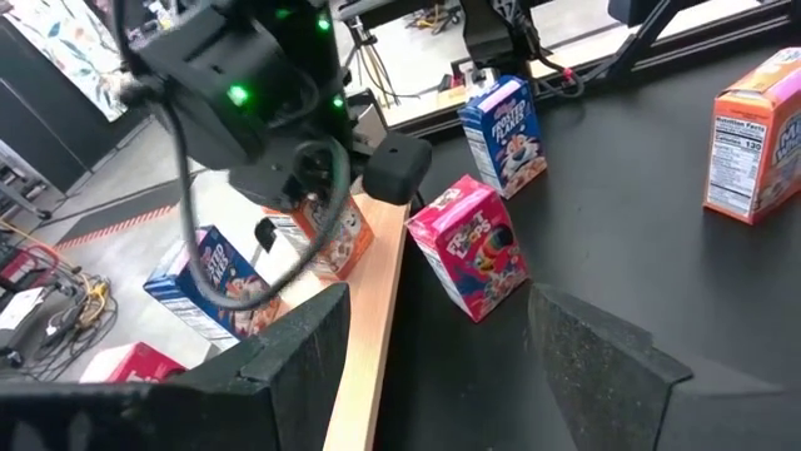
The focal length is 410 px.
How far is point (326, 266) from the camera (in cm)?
44.1
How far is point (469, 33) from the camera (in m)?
0.539
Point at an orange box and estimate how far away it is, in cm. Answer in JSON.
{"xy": [755, 158], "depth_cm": 31.2}
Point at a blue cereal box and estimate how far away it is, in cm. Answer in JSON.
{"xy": [498, 118], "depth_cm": 44.0}
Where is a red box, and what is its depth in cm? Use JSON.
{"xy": [463, 233], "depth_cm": 33.7}
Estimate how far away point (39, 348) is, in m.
2.450
